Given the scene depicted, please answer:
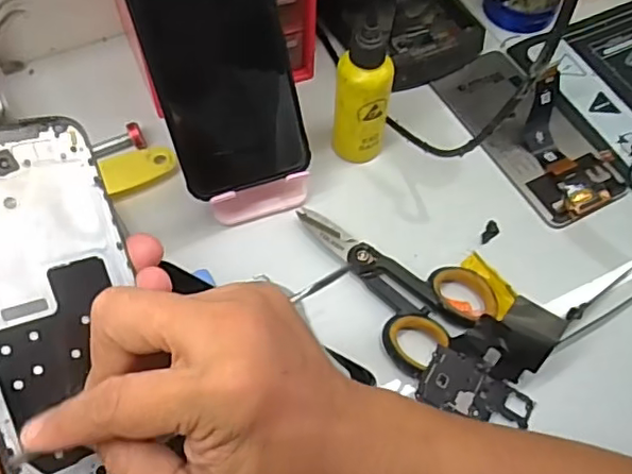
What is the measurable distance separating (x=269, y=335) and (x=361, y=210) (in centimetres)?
20.9

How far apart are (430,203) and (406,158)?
40 mm

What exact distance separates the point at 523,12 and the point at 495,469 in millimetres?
414

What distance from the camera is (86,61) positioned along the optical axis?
494 mm

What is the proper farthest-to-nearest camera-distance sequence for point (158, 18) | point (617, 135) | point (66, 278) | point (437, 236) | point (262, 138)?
point (617, 135), point (437, 236), point (262, 138), point (158, 18), point (66, 278)

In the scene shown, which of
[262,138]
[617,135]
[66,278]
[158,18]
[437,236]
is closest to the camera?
[66,278]

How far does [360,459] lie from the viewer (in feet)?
0.786

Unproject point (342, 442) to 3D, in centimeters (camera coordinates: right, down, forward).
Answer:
(1.1, 8.1, 23.8)

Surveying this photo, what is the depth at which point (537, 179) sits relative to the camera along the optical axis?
1.440 ft

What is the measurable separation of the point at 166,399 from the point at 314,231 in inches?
8.20

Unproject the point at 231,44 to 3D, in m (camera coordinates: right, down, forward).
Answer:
(-0.047, -0.106, 0.350)

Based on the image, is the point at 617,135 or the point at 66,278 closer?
the point at 66,278

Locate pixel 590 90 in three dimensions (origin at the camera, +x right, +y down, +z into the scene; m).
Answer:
(0.215, -0.114, 0.483)

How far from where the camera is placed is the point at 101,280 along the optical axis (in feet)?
0.911

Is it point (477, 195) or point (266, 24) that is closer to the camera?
point (266, 24)

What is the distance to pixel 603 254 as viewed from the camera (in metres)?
0.412

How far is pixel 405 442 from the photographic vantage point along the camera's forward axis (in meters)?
0.250

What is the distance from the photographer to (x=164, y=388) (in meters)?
0.211

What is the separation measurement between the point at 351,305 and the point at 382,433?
0.449 ft

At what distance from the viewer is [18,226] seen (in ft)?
0.873

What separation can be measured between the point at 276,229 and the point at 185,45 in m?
0.125

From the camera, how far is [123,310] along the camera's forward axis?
0.744 ft

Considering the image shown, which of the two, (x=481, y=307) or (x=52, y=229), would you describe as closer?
(x=52, y=229)
